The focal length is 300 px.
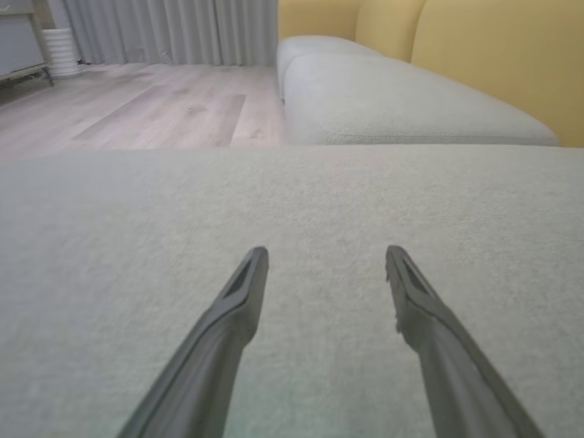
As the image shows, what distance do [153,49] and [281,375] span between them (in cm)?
383.7

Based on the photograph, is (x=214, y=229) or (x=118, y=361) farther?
(x=214, y=229)

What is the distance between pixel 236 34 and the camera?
3152mm

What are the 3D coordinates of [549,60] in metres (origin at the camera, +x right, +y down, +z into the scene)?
(0.613, -0.384, 0.644)

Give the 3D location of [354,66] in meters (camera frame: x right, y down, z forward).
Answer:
(0.208, -0.507, 0.990)

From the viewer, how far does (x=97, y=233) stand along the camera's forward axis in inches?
8.80

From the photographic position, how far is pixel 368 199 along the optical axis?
246 mm

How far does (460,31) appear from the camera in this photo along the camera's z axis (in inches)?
39.98

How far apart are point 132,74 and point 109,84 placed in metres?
0.396

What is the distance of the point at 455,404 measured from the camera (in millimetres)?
55

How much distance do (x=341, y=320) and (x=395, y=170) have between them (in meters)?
0.194

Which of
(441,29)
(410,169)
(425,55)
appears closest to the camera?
(410,169)

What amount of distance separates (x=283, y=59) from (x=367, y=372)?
1908 mm

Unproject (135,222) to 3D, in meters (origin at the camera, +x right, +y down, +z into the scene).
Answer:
(-0.115, 0.003, 0.231)

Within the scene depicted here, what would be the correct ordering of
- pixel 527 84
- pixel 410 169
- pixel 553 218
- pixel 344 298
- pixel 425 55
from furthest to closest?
pixel 425 55, pixel 527 84, pixel 410 169, pixel 553 218, pixel 344 298

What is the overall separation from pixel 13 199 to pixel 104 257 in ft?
0.498

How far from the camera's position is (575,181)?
0.272 m

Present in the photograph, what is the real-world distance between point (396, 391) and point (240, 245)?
0.127m

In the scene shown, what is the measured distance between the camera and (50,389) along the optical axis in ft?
0.440

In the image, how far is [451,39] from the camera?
106.9 centimetres

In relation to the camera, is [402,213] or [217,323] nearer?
[217,323]

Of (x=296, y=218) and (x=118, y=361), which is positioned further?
(x=296, y=218)

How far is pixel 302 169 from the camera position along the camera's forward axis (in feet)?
0.990
